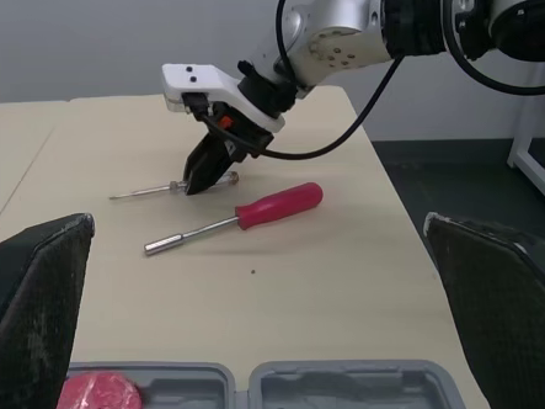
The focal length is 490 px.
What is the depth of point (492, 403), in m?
0.079
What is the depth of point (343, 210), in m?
0.448
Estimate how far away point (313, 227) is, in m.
0.429
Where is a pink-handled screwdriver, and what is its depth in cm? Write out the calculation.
Pixel: (300, 198)
Edge pixels: (144, 250), (321, 191)
Apparent size = √((321 − 144)² + (250 − 191)²) = 187 px
Real size ≈ 16.7 cm
Distance = focal length × real size / apparent size = 490 × 16.7 / 187 = 43.8 cm
